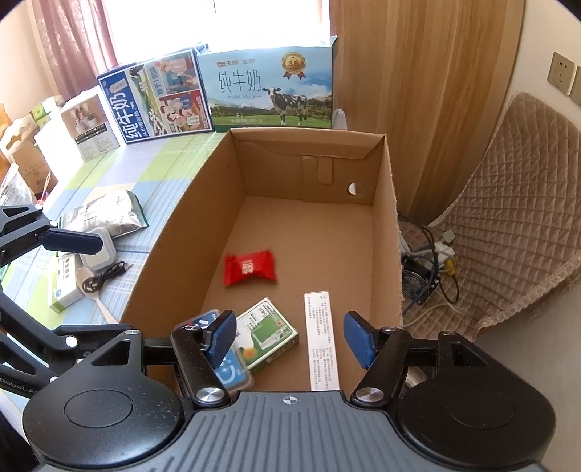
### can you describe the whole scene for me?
a black two-fingered gripper is held over an open cardboard box with a few small packages inside, including a red packet and a long white box. to the left is a table with a pastel checked cover, holding a silvery pouch, a small white container and other bits, with printed boxes standing at the back. on the right there's a wooden panel and a quilted brown cover with some black cables by it.

### Distance of the green-white packet located at (271, 332) from camera < 0.4 m?
Yep

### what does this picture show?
a black gripper reaching over an open cardboard box with a handful of small packages in it, next to a cluttered table.

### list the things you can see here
cardboard box, red packet, long white box, green and white box, blue package, silvery pouch, printed boxes, cables, checked table cover, quilted cover, curtain, wall switches, black gripper

### distance from camera to the red candy located at (249, 267) (meters)? Just the number.
0.339

